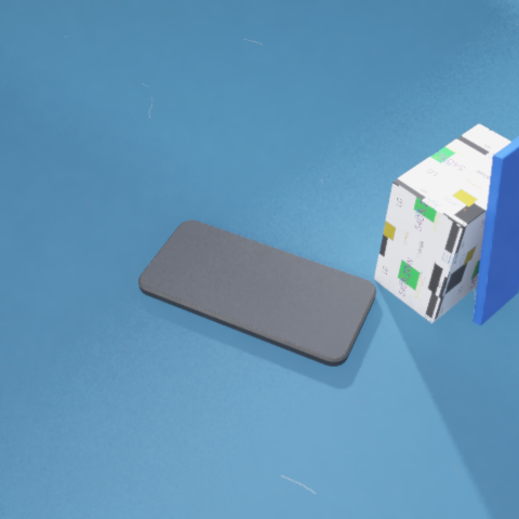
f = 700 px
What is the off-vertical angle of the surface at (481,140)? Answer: about 90 degrees
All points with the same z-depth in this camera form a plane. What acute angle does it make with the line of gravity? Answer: about 48 degrees
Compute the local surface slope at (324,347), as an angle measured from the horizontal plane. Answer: about 0 degrees
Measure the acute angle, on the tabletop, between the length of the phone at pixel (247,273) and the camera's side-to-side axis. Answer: about 25 degrees
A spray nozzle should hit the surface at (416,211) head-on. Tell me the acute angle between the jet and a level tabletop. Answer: about 0 degrees
